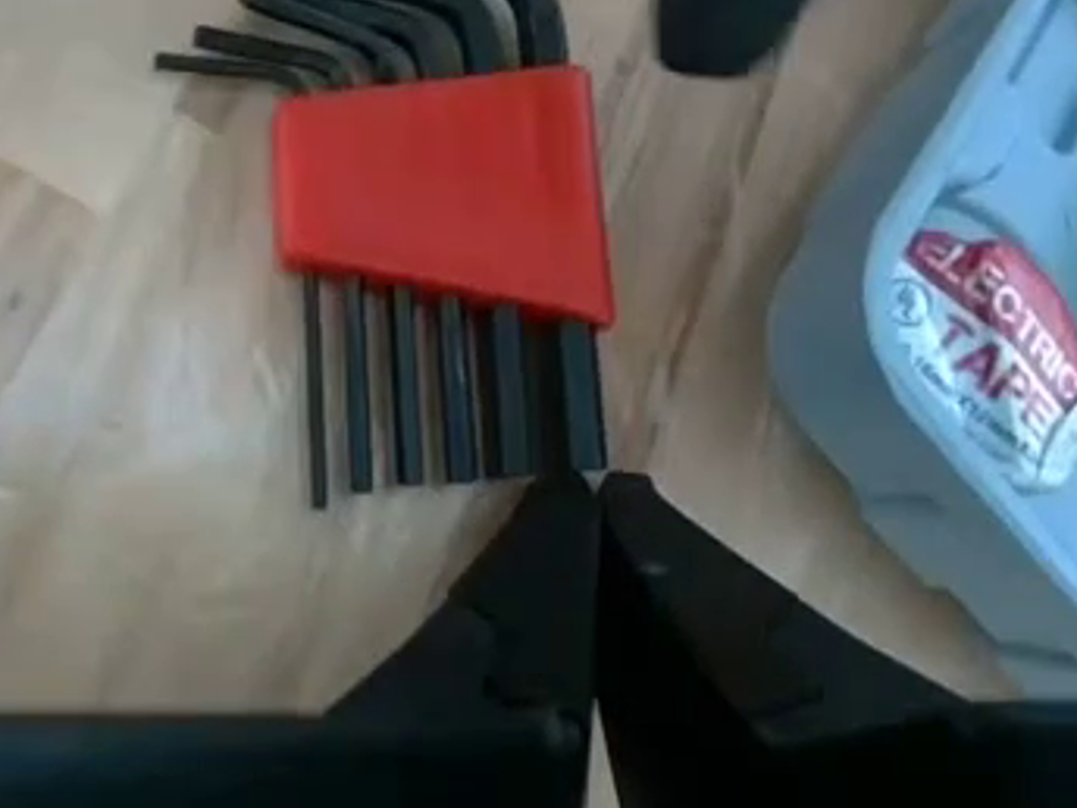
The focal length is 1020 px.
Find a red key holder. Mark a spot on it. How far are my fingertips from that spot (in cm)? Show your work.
Where the fingertips would meet: pixel (600, 522), depth ≈ 11.0 cm
Red key holder: pixel (439, 180), depth ≈ 9.7 cm
Ahead = object depth - fingertip depth = 9.7 - 11.0 = -1.3 cm
Right of the fingertips ≈ -1.6 cm
Down from the fingertips ≈ -3.5 cm
Total distance = √(ahead² + right² + down²) = √((-1.3)² + (-1.6)² + (-3.5)²) = 4.1 cm
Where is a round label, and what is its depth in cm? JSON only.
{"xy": [987, 330], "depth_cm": 11.7}
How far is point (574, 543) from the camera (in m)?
0.08
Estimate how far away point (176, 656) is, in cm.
8.5
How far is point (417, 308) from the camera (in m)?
0.10
